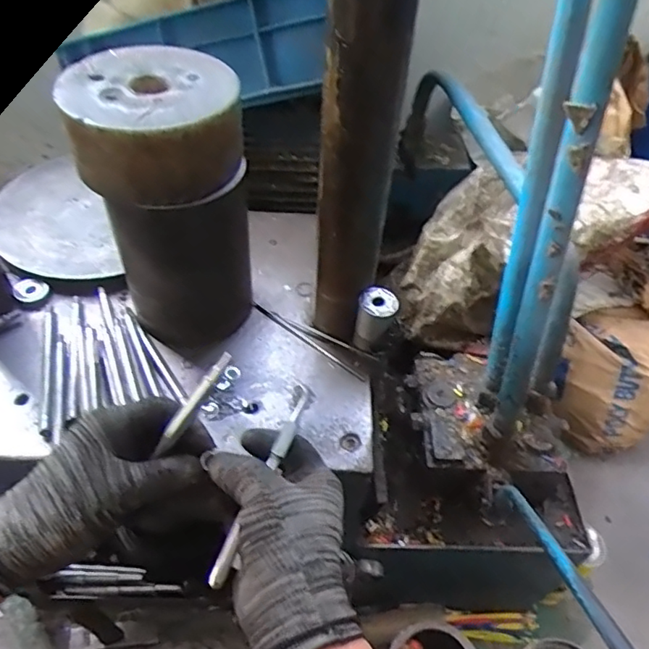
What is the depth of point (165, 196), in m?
0.511
